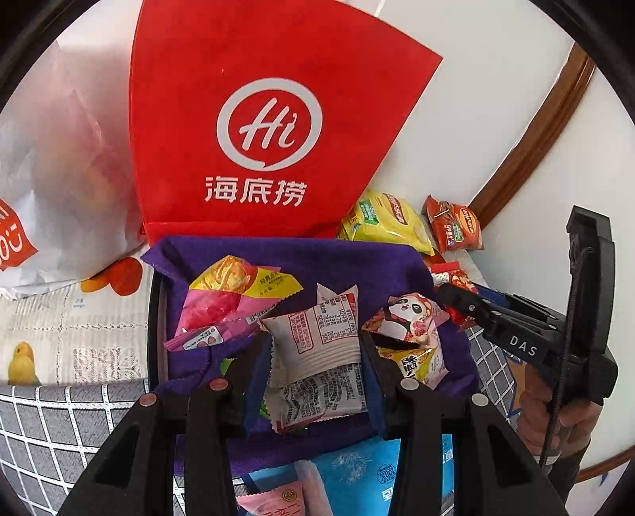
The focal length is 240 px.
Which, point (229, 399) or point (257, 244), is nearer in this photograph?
point (229, 399)

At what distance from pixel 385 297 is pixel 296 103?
0.240 metres

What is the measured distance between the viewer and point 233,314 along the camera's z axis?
0.544 feet

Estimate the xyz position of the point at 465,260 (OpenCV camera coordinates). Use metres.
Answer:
(0.339, -0.034, 0.467)

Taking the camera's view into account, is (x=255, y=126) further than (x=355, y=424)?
No

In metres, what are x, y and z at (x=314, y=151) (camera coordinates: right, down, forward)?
(0.001, -0.108, 0.193)

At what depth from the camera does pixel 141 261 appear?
0.740 ft

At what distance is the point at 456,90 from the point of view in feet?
0.821

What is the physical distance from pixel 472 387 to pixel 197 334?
0.997ft

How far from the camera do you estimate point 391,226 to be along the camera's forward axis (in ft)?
1.131

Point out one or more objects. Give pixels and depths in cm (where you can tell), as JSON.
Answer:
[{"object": "red Haidilao bag", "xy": [262, 131], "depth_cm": 16.5}, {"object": "panda packet", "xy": [408, 317], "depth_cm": 22.8}, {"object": "pink-yellow packet", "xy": [230, 297], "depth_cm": 16.5}, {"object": "white paper bag", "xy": [59, 178]}, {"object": "purple cloth-lined basket", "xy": [317, 258], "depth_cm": 28.4}, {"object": "blue packet", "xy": [357, 472], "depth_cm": 12.2}]

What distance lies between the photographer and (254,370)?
8.3cm

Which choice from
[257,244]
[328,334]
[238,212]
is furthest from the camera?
[257,244]

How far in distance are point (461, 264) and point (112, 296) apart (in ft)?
1.904

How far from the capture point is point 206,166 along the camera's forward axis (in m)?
0.174

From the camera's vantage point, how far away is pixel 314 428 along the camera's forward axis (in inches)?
7.02

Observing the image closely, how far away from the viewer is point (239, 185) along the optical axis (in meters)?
0.202

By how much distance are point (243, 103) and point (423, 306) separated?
24.9 cm
